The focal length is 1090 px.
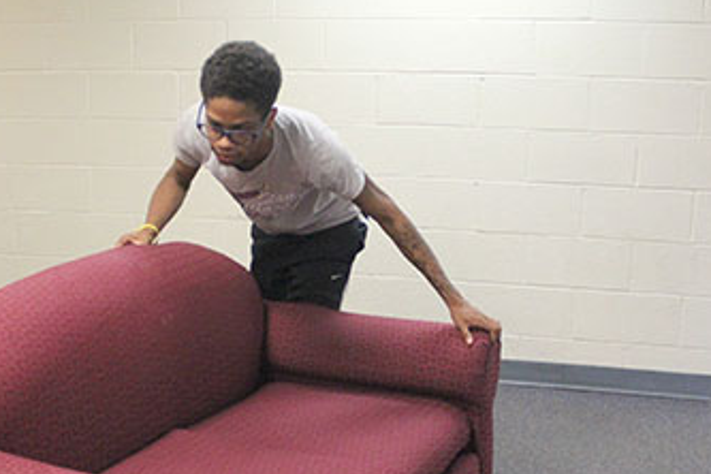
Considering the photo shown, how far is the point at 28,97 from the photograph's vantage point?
4652mm

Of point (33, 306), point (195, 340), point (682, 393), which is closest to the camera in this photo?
point (33, 306)

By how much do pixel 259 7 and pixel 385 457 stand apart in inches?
98.4

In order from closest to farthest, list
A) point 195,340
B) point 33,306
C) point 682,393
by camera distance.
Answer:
point 33,306 → point 195,340 → point 682,393

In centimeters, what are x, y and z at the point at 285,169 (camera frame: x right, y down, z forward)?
(-17, -17, 269)

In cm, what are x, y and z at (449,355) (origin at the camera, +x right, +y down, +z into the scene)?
(23, 30, 273)

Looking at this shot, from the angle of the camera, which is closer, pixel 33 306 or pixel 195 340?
pixel 33 306

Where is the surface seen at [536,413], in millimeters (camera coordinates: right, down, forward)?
(670, 653, 4054)

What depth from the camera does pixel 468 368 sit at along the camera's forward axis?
107 inches

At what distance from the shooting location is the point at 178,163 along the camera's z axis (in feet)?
9.53

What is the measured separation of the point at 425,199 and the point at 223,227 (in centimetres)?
87

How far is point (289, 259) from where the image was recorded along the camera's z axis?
3002mm

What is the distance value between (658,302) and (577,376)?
1.41 ft

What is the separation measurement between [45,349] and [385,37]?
251 centimetres

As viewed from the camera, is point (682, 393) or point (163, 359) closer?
point (163, 359)

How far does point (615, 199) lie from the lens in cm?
423

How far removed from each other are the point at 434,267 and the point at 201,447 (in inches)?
31.6

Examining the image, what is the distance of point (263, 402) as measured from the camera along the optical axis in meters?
2.71

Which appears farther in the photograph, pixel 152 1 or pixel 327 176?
pixel 152 1

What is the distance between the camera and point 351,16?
4298mm

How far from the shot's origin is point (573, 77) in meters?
4.18

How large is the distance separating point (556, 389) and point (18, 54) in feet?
8.71

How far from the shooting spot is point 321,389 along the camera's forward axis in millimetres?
2844
